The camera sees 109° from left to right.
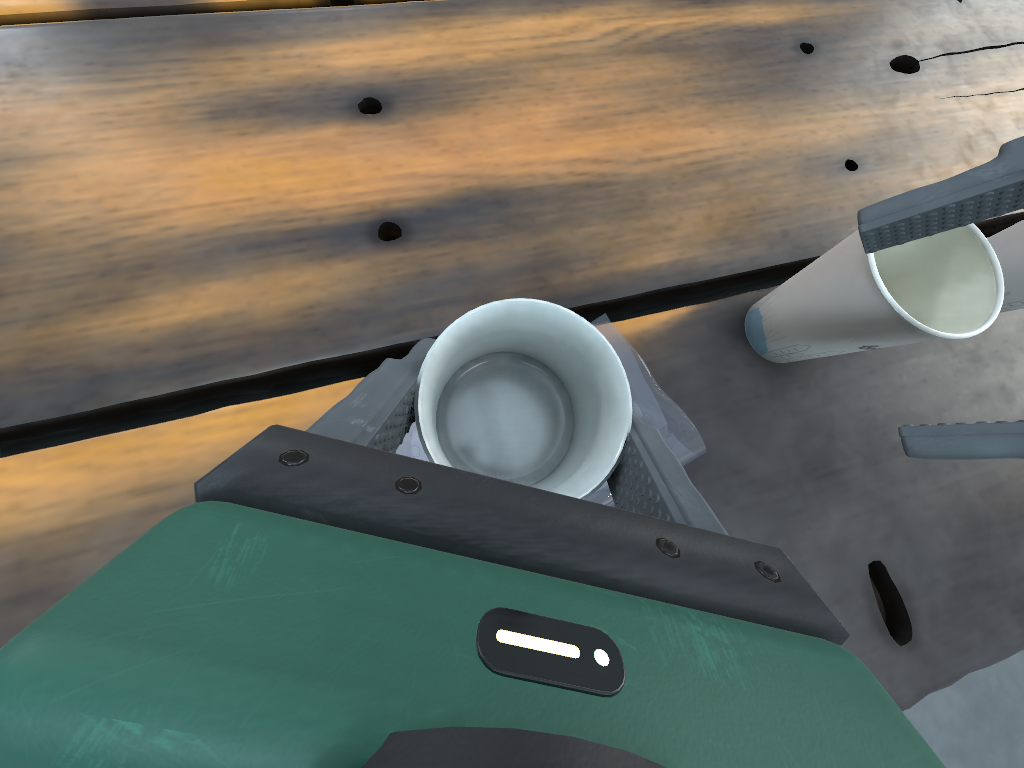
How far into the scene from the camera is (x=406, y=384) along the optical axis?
127mm

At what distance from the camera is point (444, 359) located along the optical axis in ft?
0.481

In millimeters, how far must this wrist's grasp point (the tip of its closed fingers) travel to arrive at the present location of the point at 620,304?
191

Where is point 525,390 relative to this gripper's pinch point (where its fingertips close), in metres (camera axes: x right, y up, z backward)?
(0.004, -0.003, -0.027)

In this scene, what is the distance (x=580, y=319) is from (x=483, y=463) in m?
0.099

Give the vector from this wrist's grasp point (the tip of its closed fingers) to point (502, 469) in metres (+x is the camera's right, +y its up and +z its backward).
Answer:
(-0.009, -0.047, -0.017)

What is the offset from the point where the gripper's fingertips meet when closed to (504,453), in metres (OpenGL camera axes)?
(-0.008, -0.038, -0.019)

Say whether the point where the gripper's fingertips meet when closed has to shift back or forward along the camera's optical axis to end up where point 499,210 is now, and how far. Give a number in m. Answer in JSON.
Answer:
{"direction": "forward", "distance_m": 0.133}

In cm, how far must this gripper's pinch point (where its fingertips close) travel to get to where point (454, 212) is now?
20.2

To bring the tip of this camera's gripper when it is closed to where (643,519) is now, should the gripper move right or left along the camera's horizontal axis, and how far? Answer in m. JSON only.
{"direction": "right", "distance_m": 0.024}

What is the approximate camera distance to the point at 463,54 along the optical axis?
1.135ft

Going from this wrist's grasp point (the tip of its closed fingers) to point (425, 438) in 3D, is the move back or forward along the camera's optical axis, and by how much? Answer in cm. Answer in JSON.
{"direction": "back", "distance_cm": 5.6}

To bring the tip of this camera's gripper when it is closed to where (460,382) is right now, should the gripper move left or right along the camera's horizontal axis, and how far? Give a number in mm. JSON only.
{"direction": "left", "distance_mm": 33}

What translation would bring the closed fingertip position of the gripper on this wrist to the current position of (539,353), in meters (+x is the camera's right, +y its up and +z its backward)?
(0.011, 0.017, -0.016)

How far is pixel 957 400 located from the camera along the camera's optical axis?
33.9 cm

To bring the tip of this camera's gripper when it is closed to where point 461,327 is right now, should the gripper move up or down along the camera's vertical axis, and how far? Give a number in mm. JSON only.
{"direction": "up", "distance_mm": 23}

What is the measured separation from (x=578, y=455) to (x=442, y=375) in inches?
3.03

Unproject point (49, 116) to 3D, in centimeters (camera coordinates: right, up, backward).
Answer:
(-36.2, 20.9, -28.7)

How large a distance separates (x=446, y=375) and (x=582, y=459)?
0.079m

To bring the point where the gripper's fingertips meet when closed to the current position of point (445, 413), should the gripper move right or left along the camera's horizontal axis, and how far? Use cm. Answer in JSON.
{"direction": "left", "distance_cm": 4.1}
